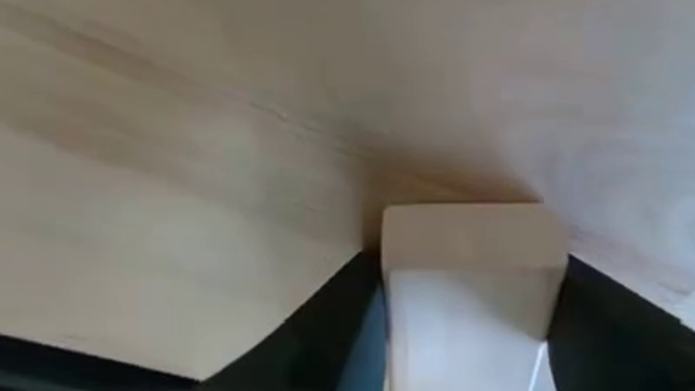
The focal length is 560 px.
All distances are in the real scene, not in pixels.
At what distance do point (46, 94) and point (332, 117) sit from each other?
41 millimetres

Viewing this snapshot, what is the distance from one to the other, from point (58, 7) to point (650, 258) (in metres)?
0.102

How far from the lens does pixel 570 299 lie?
0.274 ft

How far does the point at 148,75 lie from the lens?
3.26 inches

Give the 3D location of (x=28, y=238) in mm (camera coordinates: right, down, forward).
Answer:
(-56, 7, 107)

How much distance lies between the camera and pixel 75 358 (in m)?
0.130

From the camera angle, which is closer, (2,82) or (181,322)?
(2,82)

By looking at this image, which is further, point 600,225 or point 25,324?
point 25,324

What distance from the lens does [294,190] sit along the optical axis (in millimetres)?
96

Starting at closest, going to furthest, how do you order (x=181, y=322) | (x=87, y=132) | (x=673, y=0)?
(x=673, y=0), (x=87, y=132), (x=181, y=322)

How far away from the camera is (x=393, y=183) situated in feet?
0.308

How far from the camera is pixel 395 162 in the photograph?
0.090 meters

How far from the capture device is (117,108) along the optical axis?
87 mm

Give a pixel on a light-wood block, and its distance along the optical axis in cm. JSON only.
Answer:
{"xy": [469, 304], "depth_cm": 9.0}

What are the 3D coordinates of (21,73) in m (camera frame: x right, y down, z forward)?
(-0.045, -0.017, 0.084)

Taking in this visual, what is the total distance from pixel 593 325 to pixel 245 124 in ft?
0.192

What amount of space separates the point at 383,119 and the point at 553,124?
25 mm

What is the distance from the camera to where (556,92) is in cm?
7.7
